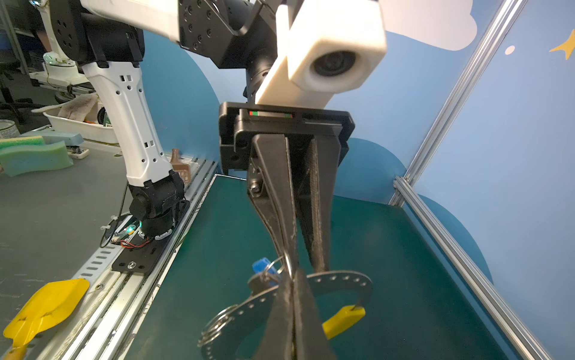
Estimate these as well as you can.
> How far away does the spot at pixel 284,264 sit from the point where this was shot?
11.0 centimetres from the camera.
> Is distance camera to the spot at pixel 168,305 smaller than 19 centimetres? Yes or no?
no
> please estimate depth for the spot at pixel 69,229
Depth: 43.7 centimetres.
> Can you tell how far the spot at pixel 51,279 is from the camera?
35.9 centimetres from the camera.
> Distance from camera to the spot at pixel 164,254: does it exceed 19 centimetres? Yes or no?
yes
